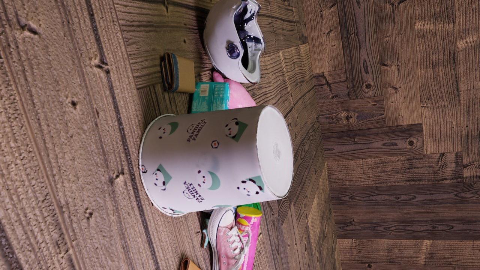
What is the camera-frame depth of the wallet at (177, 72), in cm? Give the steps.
Edge pixels: (170, 52), (170, 92)
Physical size across the line of sight ~ 9.5 cm
Apparent size = 92 - 52 = 40 px
Focal length ~ 340 px
Depth = focal length * physical size / apparent size = 340 * 9.5 / 40 = 80.8 cm
